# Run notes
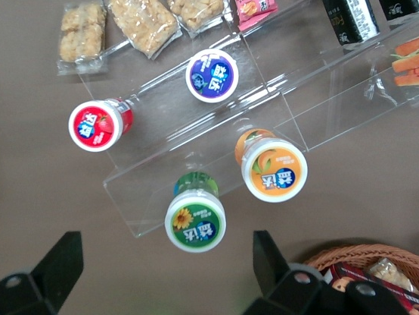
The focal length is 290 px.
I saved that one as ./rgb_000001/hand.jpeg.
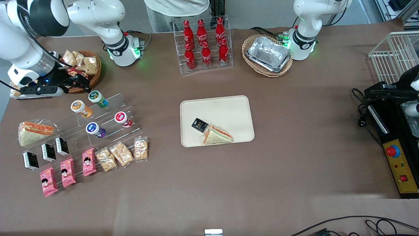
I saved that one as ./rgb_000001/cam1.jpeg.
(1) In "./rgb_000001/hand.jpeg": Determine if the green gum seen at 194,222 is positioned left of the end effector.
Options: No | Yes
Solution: No
